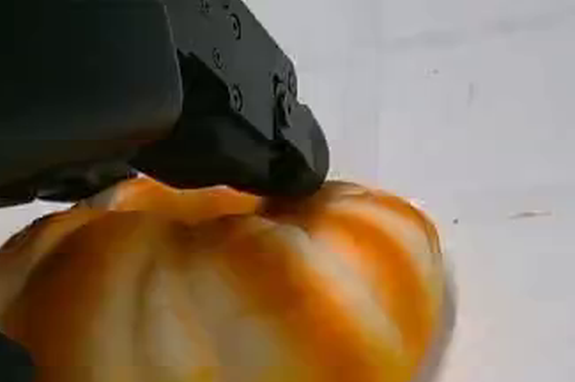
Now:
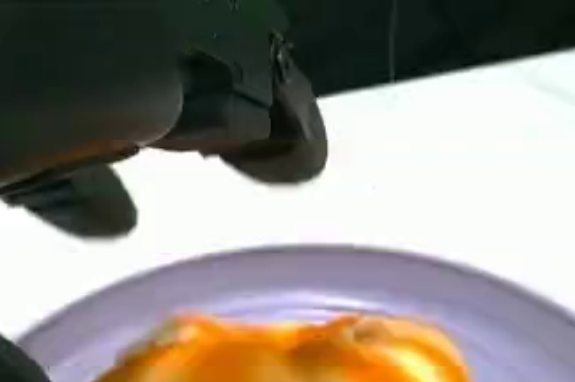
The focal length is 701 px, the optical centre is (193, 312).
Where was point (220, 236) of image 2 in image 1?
out of view
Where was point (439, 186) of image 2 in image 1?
out of view
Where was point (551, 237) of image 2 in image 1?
out of view
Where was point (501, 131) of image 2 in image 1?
out of view
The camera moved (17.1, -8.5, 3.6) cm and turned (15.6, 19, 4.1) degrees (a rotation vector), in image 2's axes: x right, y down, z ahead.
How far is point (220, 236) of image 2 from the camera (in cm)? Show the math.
Same point in image 1: out of view, so can't triangulate
Depth ~ 34.1 cm
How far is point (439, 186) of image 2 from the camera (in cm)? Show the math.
Same point in image 1: out of view, so can't triangulate
Depth ~ 35.3 cm
